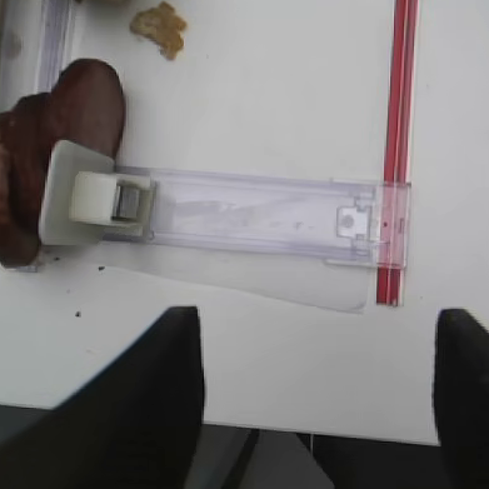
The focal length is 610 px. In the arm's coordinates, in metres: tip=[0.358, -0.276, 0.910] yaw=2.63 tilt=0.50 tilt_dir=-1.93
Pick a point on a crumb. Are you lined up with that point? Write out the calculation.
Crumb: pixel (159, 24)
Going straight down, the gripper lands at: (344, 302)
Gap right in the picture ≈ -0.085 m
Gap up in the picture ≈ 0.128 m
Picture right, in the arm's axes = (cos(yaw), sin(yaw)) = (cos(2.63), sin(2.63)) = (-0.872, 0.490)
Picture up, in the arm's axes = (-sin(yaw), cos(yaw)) = (-0.490, -0.872)
Move = gap right × picture right + gap up × picture up = -0.085 × (-0.872, 0.490) + 0.128 × (-0.490, -0.872) = (0.011, -0.153) m
Goal = tip + move = (0.358, -0.276) + (0.011, -0.153) = (0.369, -0.429) m
Distance to move = √(0.011² + (-0.153)²) = 0.153 m
Lined up (within 0.02 m)? 0.153 ≥ 0.02, so no
